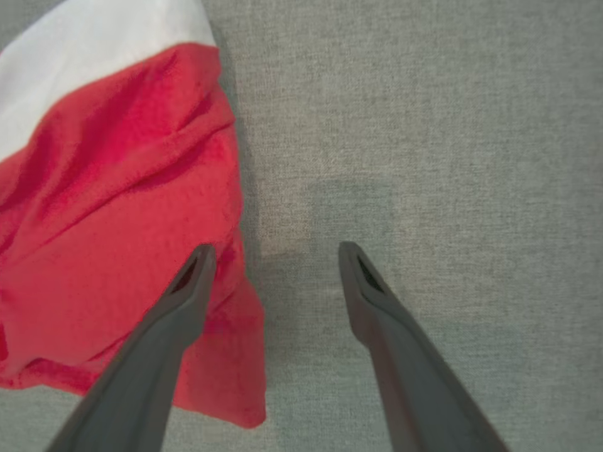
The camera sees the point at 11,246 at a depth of 10.9 cm.
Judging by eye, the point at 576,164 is 14.6 cm from the camera.
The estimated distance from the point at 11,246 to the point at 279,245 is 11.2 cm.
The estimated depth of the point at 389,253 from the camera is 14.5 cm.
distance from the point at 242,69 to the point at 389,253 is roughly 10.6 cm
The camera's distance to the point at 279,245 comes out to 14.4 cm.
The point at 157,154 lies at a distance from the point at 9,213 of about 6.6 cm.
